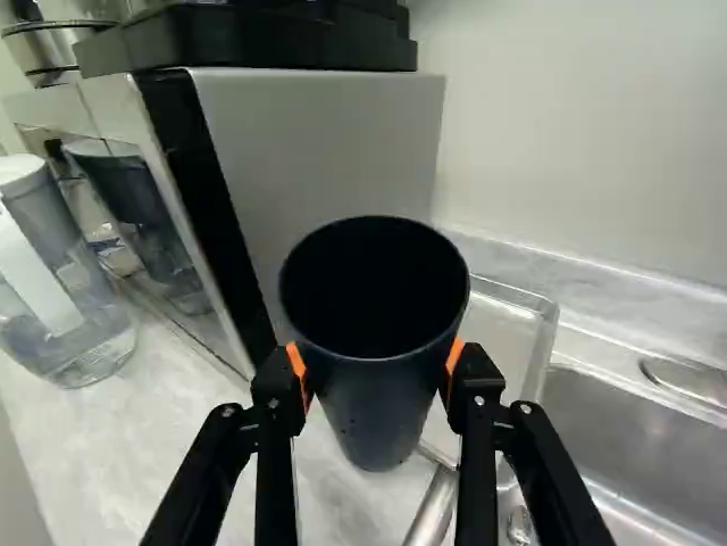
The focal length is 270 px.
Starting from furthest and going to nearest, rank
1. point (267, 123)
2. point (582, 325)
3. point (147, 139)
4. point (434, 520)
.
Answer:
point (582, 325) > point (434, 520) > point (267, 123) > point (147, 139)

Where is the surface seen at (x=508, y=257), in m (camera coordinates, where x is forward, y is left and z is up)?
(0.479, -0.236, 0.048)

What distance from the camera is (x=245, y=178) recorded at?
178 millimetres

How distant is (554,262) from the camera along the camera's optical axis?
1.449ft

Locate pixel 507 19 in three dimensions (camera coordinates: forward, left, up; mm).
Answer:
(348, -175, 350)

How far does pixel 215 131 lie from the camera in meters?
0.15

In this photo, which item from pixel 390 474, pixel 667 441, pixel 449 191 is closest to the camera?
pixel 390 474

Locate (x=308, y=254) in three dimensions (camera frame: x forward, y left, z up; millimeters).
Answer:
(129, 32, 15)

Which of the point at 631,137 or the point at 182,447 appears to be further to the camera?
the point at 631,137

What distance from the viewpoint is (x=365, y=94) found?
0.25m

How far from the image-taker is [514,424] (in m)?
0.12

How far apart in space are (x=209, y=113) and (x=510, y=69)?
414 mm

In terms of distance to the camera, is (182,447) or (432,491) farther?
(182,447)

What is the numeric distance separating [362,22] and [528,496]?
36.9 cm

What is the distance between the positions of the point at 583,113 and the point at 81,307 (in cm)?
66.8

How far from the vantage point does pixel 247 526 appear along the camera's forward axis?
0.24 metres

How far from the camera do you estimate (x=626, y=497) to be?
1.263 feet

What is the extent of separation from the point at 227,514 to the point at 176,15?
1.265 ft

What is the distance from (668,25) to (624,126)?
105 mm

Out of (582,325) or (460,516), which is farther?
(582,325)

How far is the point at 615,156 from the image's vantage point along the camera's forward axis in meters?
0.36

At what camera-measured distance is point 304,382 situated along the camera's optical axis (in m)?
0.14

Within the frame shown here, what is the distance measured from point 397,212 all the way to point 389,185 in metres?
0.05
